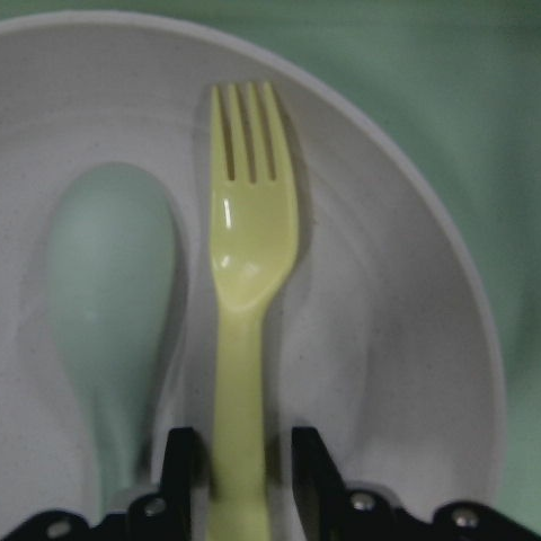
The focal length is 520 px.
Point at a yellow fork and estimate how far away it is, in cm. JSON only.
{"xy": [250, 260], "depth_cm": 14.0}
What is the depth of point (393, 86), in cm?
14.3
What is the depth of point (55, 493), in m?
0.165
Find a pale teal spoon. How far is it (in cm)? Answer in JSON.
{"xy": [111, 292], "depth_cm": 14.5}
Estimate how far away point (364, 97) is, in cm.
14.3
